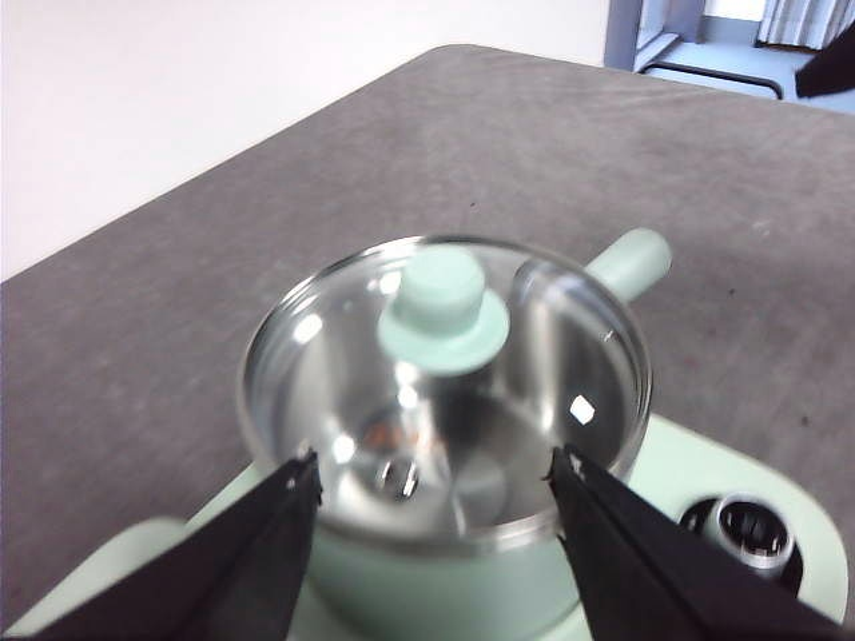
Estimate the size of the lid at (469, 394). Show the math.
Physical size ≈ 15.2 cm
Endpoints: (239, 385), (648, 402)
Size in pixels = √((648 - 239)² + (402 - 385)²) = 409 px
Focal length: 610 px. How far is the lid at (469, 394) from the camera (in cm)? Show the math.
Distance from the camera = focal length · physical size / size in pixels = 610 · 15.2 / 409 = 22.7 cm
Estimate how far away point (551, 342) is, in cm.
27.8
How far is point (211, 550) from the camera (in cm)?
8.4
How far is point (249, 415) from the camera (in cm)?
22.5
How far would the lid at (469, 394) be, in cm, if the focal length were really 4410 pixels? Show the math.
Distance from the camera = focal length · physical size / size in pixels = 4410 · 15.2 / 409 = 163.9 cm
